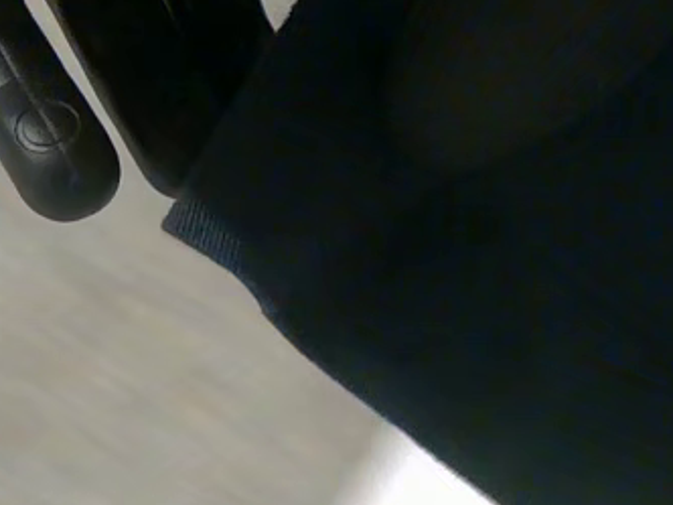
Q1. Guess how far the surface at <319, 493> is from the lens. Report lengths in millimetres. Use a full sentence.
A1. From where the picture was taken, the surface at <319, 493> is about 672 millimeters away.

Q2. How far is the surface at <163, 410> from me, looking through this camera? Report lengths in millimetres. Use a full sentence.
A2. The surface at <163, 410> has a depth from the camera of 629 millimeters.

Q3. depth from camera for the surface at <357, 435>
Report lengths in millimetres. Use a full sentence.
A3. Looking through the camera, the surface at <357, 435> is about 675 millimeters away.

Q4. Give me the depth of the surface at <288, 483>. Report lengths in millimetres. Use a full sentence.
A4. In camera coordinates, the surface at <288, 483> has a depth of 663 millimeters.

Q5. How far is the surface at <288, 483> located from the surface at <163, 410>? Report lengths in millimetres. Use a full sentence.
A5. The distance of the surface at <288, 483> from the surface at <163, 410> is about 122 millimeters.

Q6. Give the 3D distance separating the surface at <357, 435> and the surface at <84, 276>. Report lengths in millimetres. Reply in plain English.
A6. Straight-line distance, the surface at <357, 435> to the surface at <84, 276>: 260 millimeters.

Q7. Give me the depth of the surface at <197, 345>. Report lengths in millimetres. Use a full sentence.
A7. The depth of the surface at <197, 345> is 629 millimeters.

